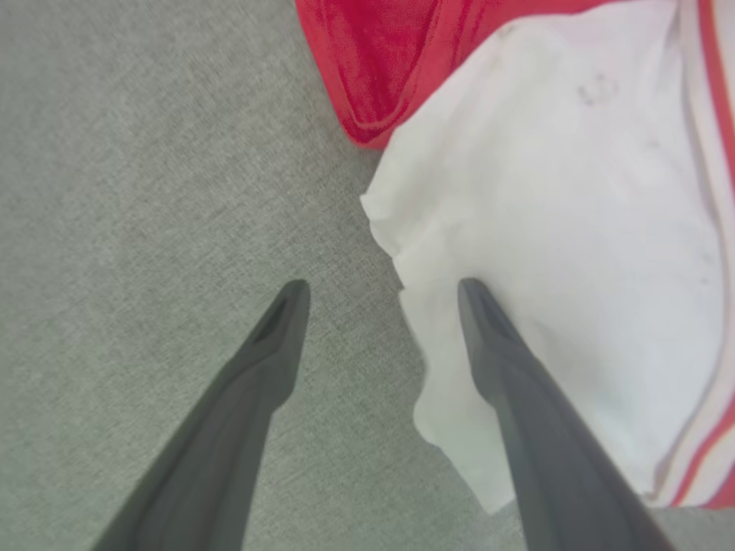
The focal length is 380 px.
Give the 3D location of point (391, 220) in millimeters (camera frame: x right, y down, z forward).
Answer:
(7, -17, 111)

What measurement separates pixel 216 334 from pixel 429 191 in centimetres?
9.5

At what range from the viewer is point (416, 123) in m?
0.10

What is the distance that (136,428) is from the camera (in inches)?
6.14

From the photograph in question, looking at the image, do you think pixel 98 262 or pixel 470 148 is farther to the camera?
pixel 98 262

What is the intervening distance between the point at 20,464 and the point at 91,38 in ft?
0.59

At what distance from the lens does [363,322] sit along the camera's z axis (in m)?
0.14

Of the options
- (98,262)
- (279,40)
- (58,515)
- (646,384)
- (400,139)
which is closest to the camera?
(646,384)

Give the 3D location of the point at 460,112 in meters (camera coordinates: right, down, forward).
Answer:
(0.025, -0.045, 0.100)

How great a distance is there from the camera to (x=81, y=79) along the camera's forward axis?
141mm

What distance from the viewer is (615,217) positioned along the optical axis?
87 mm

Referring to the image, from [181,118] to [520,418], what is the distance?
0.14m

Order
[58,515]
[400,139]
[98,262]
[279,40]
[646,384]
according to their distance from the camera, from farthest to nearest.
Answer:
[58,515] → [98,262] → [279,40] → [400,139] → [646,384]

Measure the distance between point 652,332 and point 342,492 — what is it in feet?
0.41

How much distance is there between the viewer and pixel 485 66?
0.321 ft

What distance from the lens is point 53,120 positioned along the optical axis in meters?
0.14

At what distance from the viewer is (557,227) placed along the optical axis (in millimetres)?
90

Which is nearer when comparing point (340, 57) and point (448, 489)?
point (340, 57)

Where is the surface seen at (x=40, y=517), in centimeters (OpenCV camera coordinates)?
(-14.5, 10.8, 17.1)

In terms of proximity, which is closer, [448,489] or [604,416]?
[604,416]

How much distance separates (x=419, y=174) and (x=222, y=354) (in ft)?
0.32

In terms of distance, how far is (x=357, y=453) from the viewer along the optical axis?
0.14 meters

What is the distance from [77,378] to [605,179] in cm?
19.9
